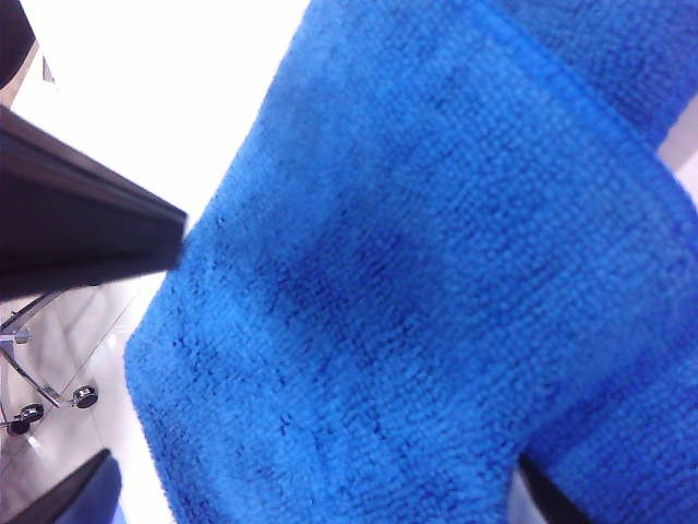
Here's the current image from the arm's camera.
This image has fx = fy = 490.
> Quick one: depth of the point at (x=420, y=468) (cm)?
10.4 centimeters
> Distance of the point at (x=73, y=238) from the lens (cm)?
9.1 centimeters
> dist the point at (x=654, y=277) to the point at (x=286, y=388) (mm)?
86 millimeters
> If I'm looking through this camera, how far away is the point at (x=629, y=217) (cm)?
8.5 centimeters
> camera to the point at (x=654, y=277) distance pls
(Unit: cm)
8.4 centimeters
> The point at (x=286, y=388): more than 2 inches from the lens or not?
yes
